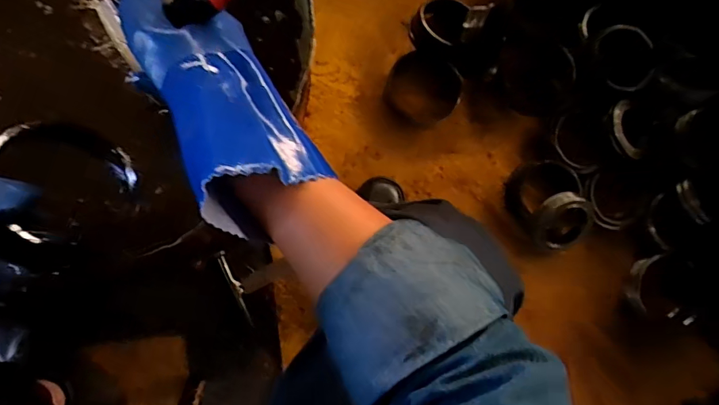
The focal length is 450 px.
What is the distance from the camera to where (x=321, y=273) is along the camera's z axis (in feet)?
0.910

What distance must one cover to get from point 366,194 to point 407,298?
47.5 cm

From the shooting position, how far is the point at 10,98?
0.459 metres

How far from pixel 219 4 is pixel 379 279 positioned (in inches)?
7.88

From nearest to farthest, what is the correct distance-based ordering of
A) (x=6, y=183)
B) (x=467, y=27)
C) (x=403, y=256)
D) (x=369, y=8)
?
(x=403, y=256), (x=6, y=183), (x=467, y=27), (x=369, y=8)

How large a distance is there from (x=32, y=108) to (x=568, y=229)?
74.8 centimetres

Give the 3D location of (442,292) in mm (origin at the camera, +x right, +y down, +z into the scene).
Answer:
(46, 50, 252)

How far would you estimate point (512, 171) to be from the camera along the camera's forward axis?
0.790m

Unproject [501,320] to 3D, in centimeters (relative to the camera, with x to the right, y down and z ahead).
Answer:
(8.2, 6.8, 26.3)

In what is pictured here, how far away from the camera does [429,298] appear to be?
0.822 ft

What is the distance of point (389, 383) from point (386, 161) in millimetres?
558

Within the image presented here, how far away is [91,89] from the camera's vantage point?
0.478 m

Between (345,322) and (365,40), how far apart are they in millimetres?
643

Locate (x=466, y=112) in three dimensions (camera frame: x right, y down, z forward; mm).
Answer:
(189, -159, 803)

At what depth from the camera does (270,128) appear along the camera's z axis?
286mm

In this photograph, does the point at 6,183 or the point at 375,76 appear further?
the point at 375,76

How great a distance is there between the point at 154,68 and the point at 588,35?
0.776 metres

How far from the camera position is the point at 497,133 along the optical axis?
802 mm

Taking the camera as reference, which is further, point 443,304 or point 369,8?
point 369,8

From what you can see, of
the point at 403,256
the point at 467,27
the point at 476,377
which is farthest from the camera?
the point at 467,27

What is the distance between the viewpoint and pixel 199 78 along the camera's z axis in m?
0.283

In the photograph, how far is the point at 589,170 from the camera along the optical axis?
0.779m

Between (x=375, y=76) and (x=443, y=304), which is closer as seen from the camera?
(x=443, y=304)
